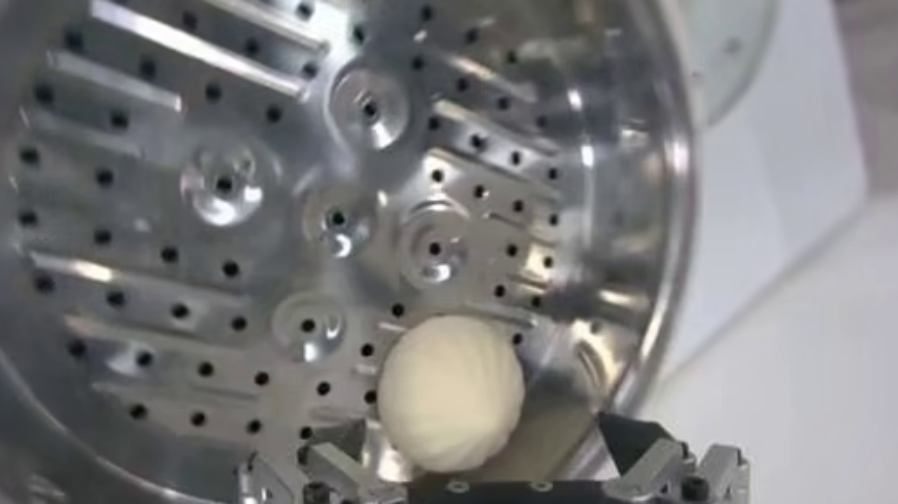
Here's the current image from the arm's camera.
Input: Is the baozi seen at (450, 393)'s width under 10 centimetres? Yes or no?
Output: Yes.
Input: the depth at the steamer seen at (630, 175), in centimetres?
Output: ~28.5 centimetres.
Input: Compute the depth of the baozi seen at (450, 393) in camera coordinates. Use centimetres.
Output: ~27.4 centimetres.
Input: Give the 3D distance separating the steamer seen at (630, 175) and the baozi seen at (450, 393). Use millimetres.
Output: ~139 millimetres.
